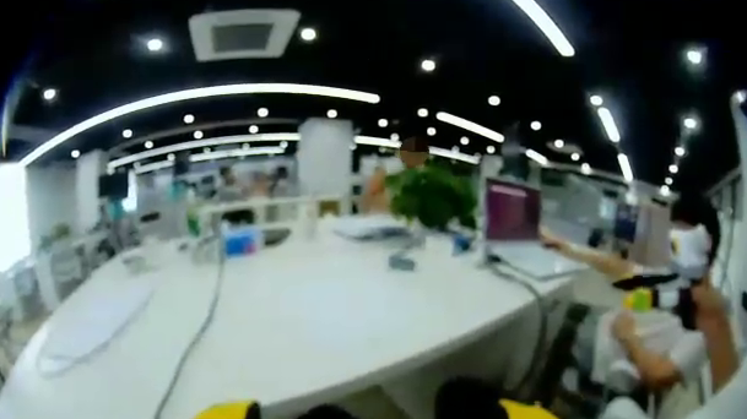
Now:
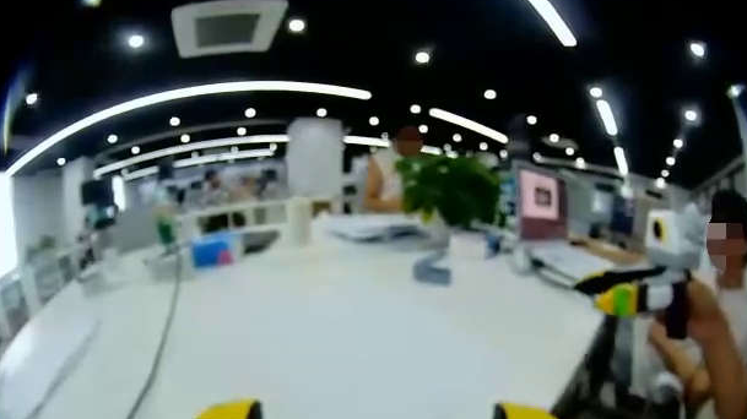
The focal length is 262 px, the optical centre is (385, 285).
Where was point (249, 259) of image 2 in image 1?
[269, 251]
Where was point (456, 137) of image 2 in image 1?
[464, 140]
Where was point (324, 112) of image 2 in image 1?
[334, 113]
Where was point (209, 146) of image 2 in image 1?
[221, 142]
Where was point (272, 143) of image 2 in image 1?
[283, 141]
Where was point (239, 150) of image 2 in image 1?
[250, 146]
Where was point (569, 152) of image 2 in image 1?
[575, 158]
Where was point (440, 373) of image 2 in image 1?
[386, 316]
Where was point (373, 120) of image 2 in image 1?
[382, 122]
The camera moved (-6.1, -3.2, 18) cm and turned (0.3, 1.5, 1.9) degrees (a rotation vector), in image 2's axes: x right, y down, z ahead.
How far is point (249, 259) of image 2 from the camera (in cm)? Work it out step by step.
Match in image 1: (269, 251)
Lens distortion: too large to triangulate
Depth ≈ 58.0 cm
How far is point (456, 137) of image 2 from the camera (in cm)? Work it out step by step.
Match in image 1: (464, 140)
Lens distortion: too large to triangulate
Depth ≈ 532.8 cm
